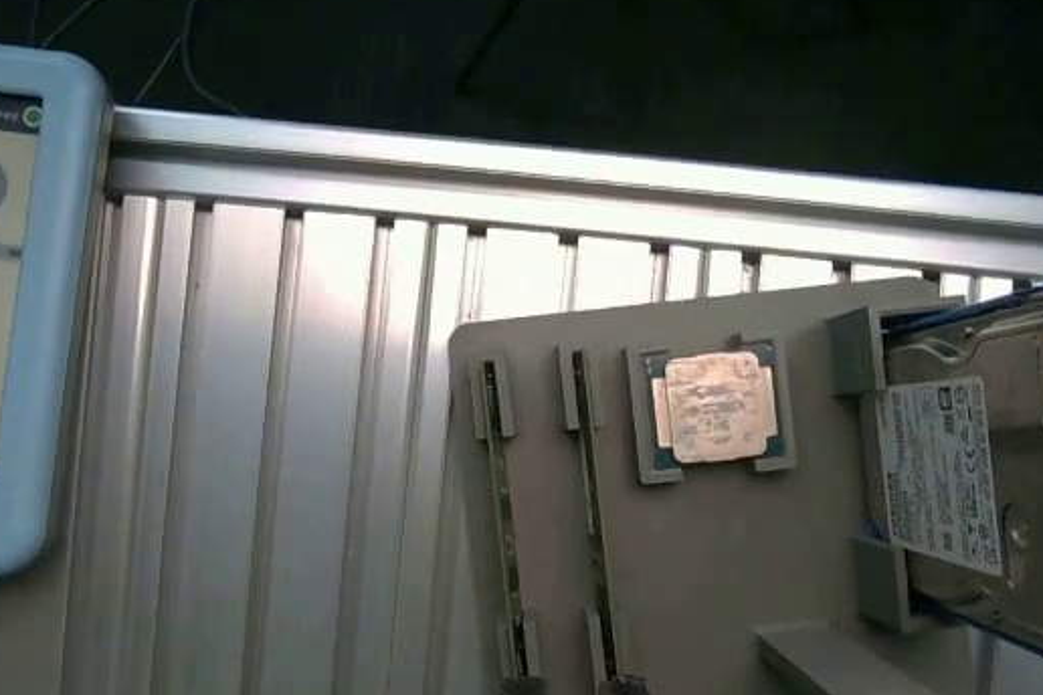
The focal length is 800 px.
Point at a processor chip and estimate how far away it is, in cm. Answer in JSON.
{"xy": [724, 390], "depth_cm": 32.2}
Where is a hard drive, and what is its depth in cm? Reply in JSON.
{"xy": [1015, 457], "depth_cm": 22.8}
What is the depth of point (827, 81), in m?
1.153
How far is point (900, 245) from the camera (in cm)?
34.5
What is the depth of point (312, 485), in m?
0.344
